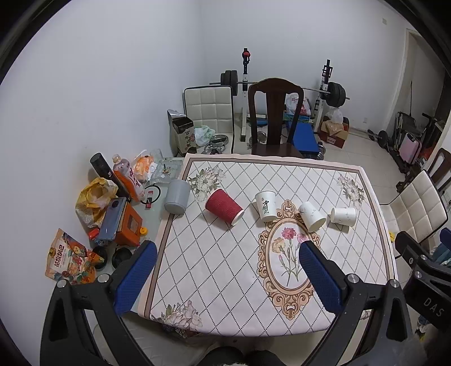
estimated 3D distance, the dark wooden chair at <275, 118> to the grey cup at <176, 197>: 100.2 cm
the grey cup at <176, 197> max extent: 12.4 cm
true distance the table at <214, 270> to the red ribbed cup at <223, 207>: 19.7 cm
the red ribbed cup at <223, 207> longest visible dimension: 12.0 cm
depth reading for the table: 47.5 cm
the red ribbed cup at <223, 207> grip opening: 7.4 cm
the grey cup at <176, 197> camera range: 56.3 cm
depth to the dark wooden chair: 119.0 cm
